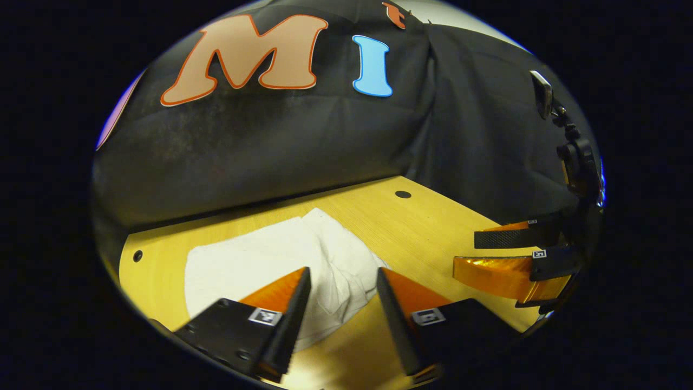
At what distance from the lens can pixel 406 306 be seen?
7.4 centimetres

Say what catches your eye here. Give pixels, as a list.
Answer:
- wooden table (411, 227)
- black cloth wall (303, 147)
